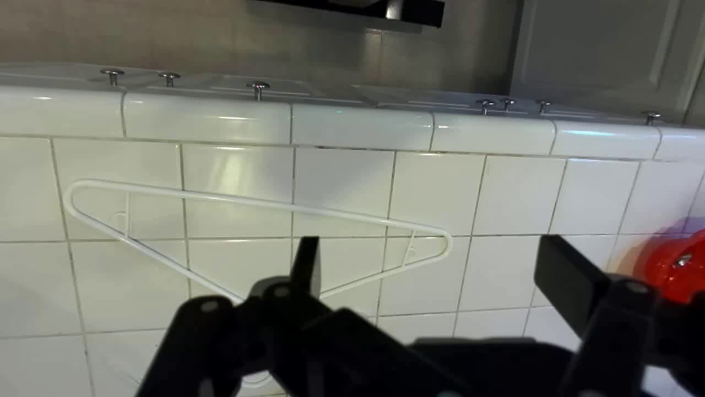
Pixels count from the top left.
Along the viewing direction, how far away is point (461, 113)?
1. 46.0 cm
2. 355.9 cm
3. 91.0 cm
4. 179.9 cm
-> 1.
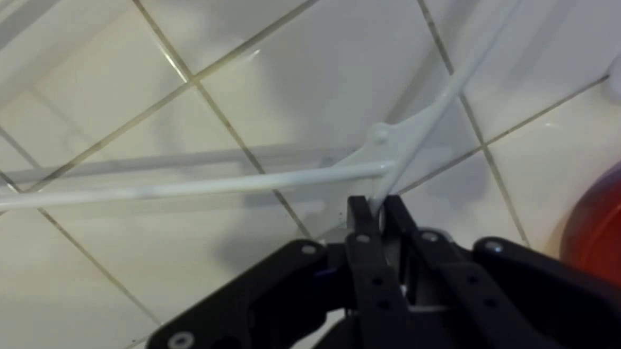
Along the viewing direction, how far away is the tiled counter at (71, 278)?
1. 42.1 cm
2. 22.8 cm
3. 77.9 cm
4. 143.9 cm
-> 2.
